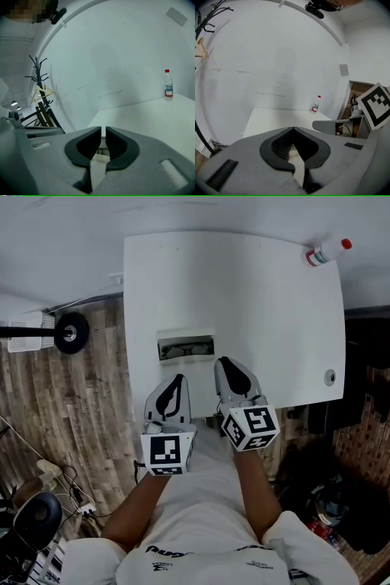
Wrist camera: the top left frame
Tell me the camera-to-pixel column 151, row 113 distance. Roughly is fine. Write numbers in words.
Twenty-six centimetres

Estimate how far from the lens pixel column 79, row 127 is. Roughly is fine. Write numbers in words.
Eighty-seven centimetres

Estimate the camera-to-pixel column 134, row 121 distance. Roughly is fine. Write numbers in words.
Twenty-eight centimetres

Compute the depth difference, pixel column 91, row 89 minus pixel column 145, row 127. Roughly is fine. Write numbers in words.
Thirty-seven centimetres

